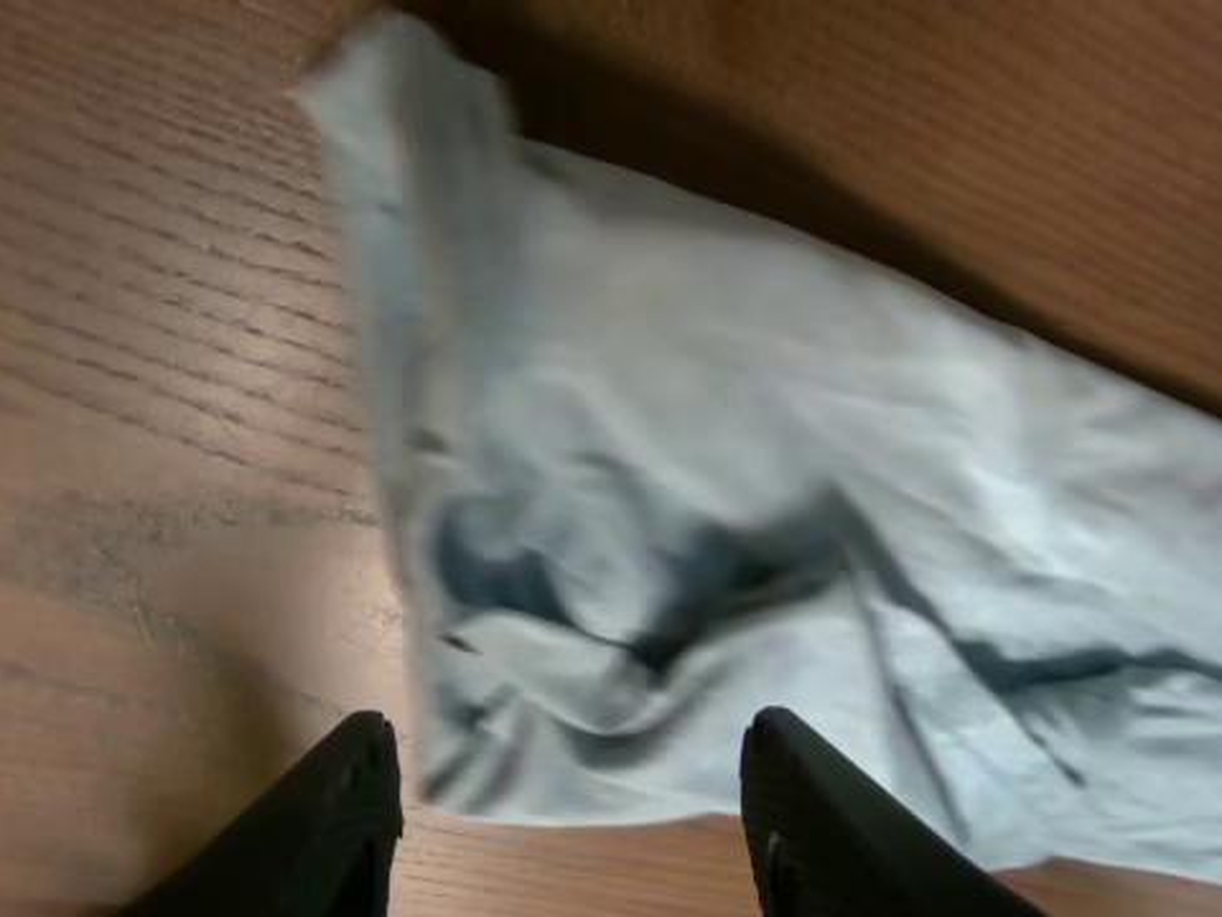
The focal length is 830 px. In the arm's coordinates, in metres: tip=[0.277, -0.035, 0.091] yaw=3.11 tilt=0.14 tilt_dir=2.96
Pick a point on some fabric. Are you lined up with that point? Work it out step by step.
Fabric: at (765, 487)
Going straight down, the gripper lands at: (505, 406)
Error right in the picture ≈ 0.063 m
Error up in the picture ≈ -0.026 m
Picture right, in the arm's axes = (cos(yaw), sin(yaw)) = (cos(3.11), sin(3.11)) = (-1.000, 0.032)
Picture up, in the arm's axes = (-sin(yaw), cos(yaw)) = (-0.032, -1.000)
Move = error right × picture right + error up × picture up = 0.063 × (-1.000, 0.032) + (-0.026) × (-0.032, -1.000) = (-0.062, 0.028) m
Goal = tip + move = (0.277, -0.035) + (-0.062, 0.028) = (0.215, -0.007) m
Distance to move = √((-0.062)² + 0.028²) = 0.068 m
Lined up (within 0.02 m)? 0.068 ≥ 0.02, so no
